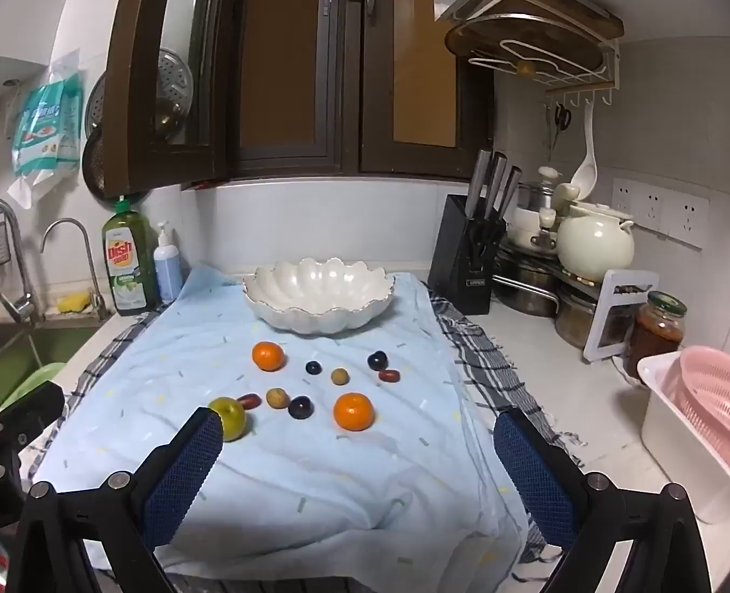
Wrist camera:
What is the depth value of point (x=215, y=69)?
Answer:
21 in
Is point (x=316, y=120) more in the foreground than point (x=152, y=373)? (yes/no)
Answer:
no
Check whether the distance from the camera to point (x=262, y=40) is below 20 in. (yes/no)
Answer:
no
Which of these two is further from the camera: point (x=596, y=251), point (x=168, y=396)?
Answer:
point (x=596, y=251)
